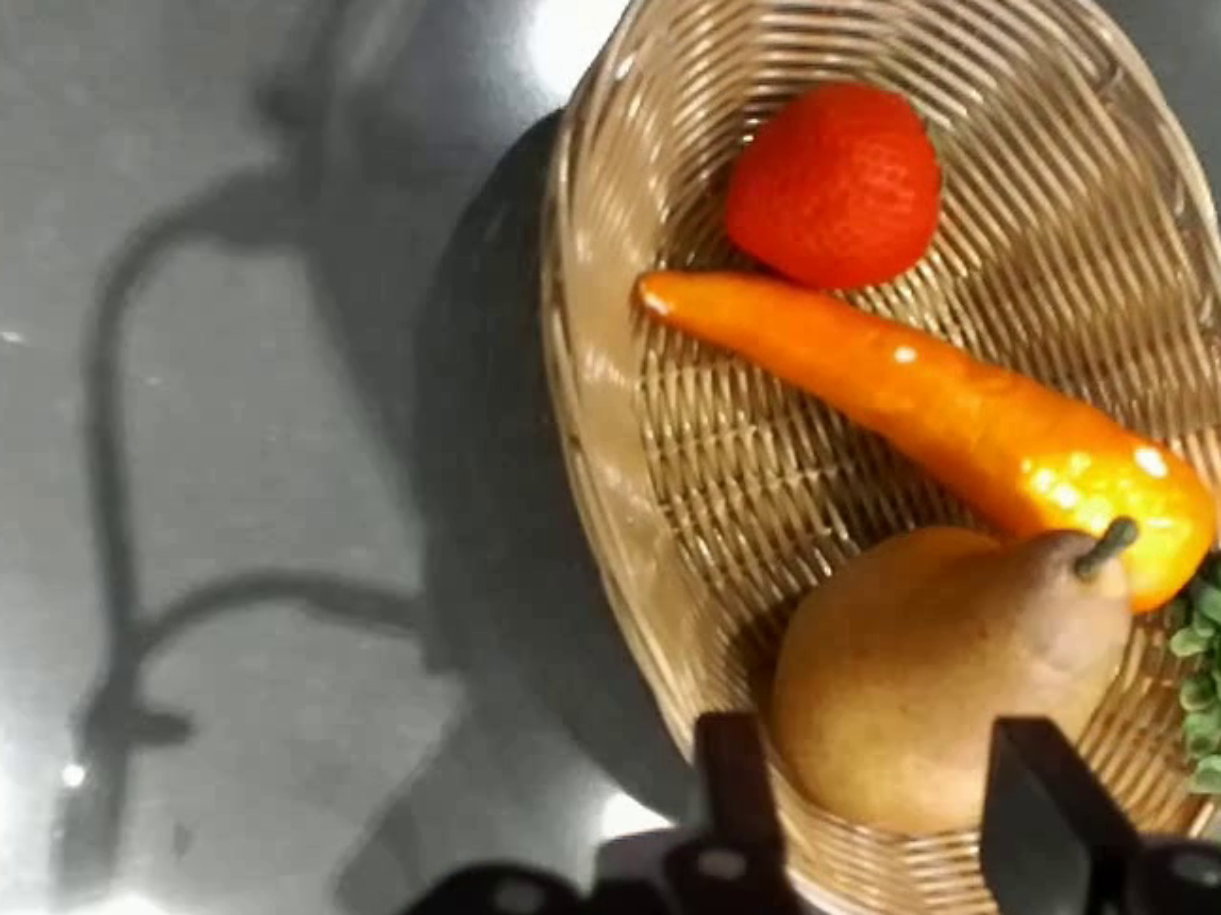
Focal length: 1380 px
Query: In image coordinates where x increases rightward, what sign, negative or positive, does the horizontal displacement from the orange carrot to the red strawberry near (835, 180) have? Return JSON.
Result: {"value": "negative"}
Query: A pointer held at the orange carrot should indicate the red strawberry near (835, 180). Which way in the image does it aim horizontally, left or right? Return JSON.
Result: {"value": "left"}
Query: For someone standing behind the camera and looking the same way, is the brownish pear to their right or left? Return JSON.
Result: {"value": "right"}
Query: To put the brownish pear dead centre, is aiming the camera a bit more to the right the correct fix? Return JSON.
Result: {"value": "yes"}
